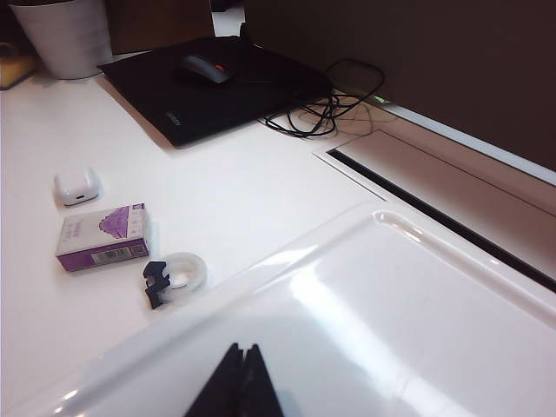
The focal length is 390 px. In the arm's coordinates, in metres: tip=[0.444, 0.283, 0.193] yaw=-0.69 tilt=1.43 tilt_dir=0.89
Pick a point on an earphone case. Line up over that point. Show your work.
Earphone case: pixel (76, 184)
Going straight down, the gripper lands: below the image
Offset right in the image ≈ -0.227 m
Offset up in the image ≈ 0.296 m
Image right, in the arm's axes = (cos(yaw), sin(yaw)) = (cos(-0.69), sin(-0.69)) = (0.771, -0.637)
Image up, in the arm's axes = (-sin(yaw), cos(yaw)) = (0.637, 0.771)
Move = offset right × image right + offset up × image up = -0.227 × (0.771, -0.637) + 0.296 × (0.637, 0.771) = (0.014, 0.373) m
Target = tip + move = (0.444, 0.283) + (0.014, 0.373) = (0.458, 0.656) m
Length of the move = √(0.014² + 0.373²) = 0.373 m
Already lined up (within 0.02 m)? 0.373 ≥ 0.02, so no
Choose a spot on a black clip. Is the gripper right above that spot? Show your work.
Black clip: pixel (155, 270)
Going straight down, the gripper lands: below the image
Offset right in the image ≈ -0.105 m
Offset up in the image ≈ 0.170 m
Image right, in the arm's axes = (cos(yaw), sin(yaw)) = (cos(-0.69), sin(-0.69)) = (0.771, -0.637)
Image up, in the arm's axes = (-sin(yaw), cos(yaw)) = (0.637, 0.771)
Move = offset right × image right + offset up × image up = -0.105 × (0.771, -0.637) + 0.170 × (0.637, 0.771) = (0.027, 0.198) m
Target = tip + move = (0.444, 0.283) + (0.027, 0.198) = (0.471, 0.481) m
Length of the move = √(0.027² + 0.198²) = 0.200 m
Lined up (within 0.02 m)? 0.200 ≥ 0.02, so no
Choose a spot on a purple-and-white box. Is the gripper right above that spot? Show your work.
Purple-and-white box: pixel (102, 237)
Going straight down, the gripper lands: below the image
Offset right in the image ≈ -0.159 m
Offset up in the image ≈ 0.201 m
Image right, in the arm's axes = (cos(yaw), sin(yaw)) = (cos(-0.69), sin(-0.69)) = (0.771, -0.637)
Image up, in the arm's axes = (-sin(yaw), cos(yaw)) = (0.637, 0.771)
Move = offset right × image right + offset up × image up = -0.159 × (0.771, -0.637) + 0.201 × (0.637, 0.771) = (0.005, 0.256) m
Target = tip + move = (0.444, 0.283) + (0.005, 0.256) = (0.449, 0.539) m
Length of the move = √(0.005² + 0.256²) = 0.256 m
Lined up (within 0.02 m)? 0.256 ≥ 0.02, so no
